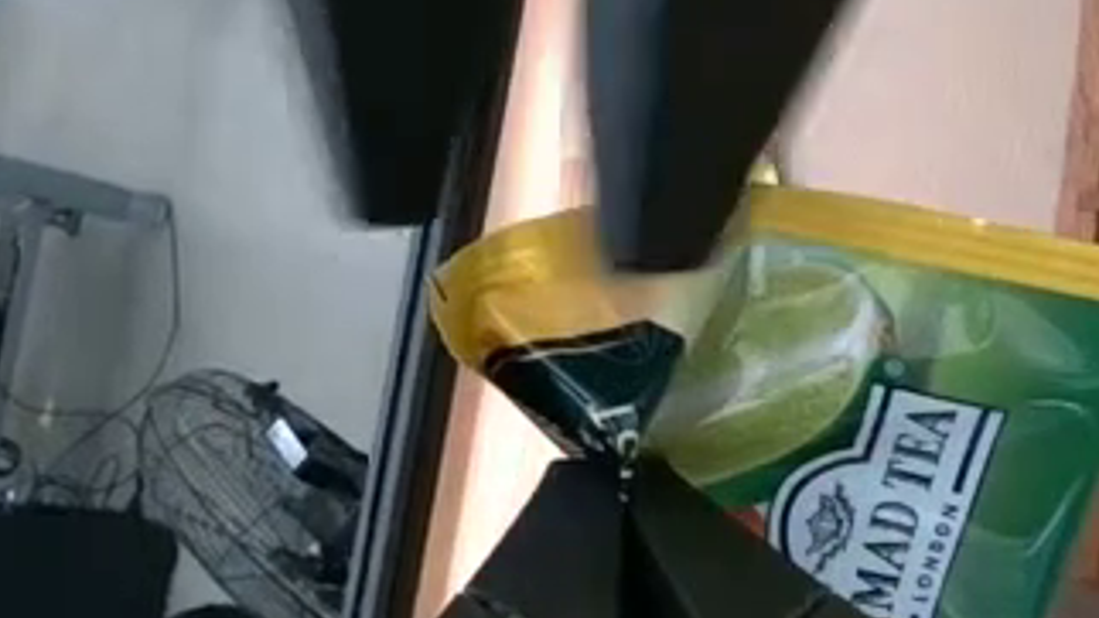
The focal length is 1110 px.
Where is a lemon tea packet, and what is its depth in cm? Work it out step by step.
Location: (882, 377)
Endpoints: (503, 230), (1097, 481)
Size in pixels = sqrt((1097 - 503)**2 + (481 - 230)**2) = 645 px
Actual size ~ 6.3 cm
Distance = focal length * actual size / size in pixels = 1110 * 6.3 / 645 = 10.8 cm
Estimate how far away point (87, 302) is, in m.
2.851
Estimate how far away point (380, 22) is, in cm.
9.9
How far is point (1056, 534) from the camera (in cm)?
10.8
